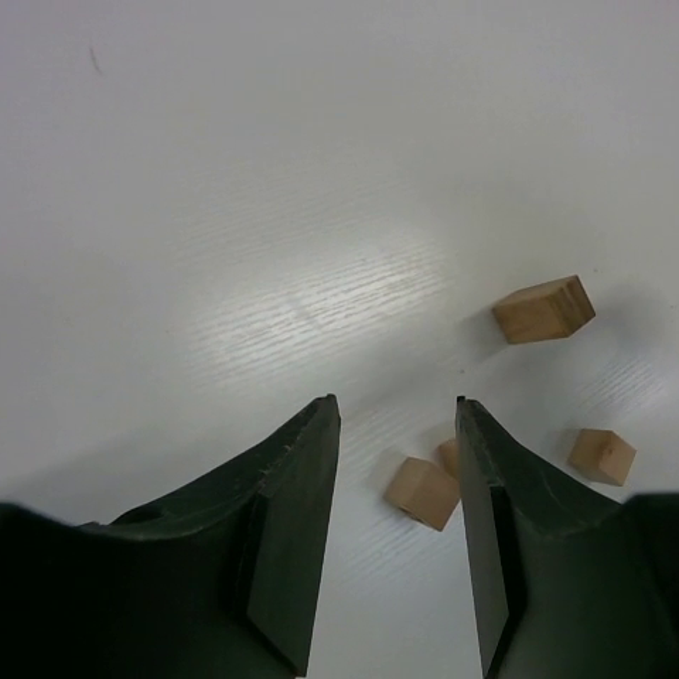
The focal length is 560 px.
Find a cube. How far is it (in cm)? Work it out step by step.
Pixel: (601, 456)
Opposite edges: (575, 445), (630, 467)
Size in the image = √((630 - 575)² + (467 - 445)²) = 59 px
True size ≈ 4.0 cm
Depth = focal length · true size / size in the image = 560 · 4.0 / 59 = 38.0 cm
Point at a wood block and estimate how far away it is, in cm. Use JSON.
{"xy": [553, 310], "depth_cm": 33.5}
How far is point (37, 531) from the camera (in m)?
0.039
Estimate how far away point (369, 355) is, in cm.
33.8
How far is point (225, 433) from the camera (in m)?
0.295
